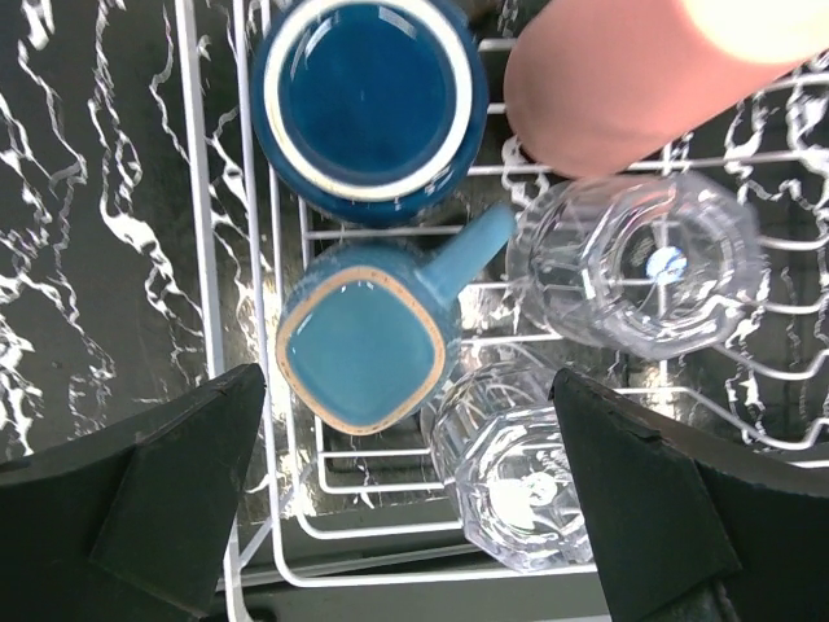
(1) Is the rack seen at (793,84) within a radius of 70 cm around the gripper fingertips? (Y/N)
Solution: Y
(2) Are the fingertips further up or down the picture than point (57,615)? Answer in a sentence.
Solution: In the picture, the fingertips appear further up.
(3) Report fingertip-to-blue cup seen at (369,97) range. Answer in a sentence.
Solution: The straight-line distance between the gripper tips and the blue cup seen at (369,97) is 9.7 cm.
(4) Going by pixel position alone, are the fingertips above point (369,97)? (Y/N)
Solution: N.
